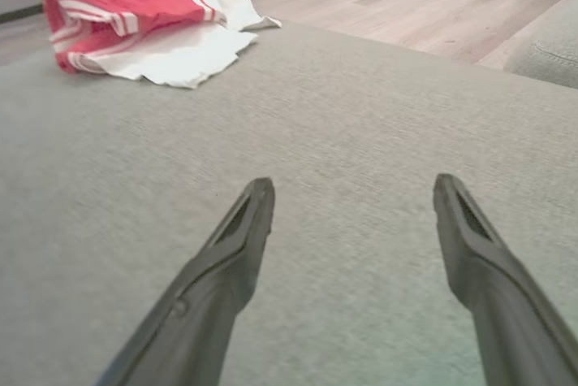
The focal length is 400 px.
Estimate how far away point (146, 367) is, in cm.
6.1
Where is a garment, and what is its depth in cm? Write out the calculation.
Pixel: (147, 23)
Edges: (44, 11), (254, 38)
Apparent span = √((254 − 44)² + (38 − 11)²) = 212 px
Real span ≈ 20.1 cm
Depth = focal length × real span / apparent span = 400 × 20.1 / 212 = 37.9 cm
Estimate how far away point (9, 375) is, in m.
0.149
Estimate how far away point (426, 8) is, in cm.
168.4
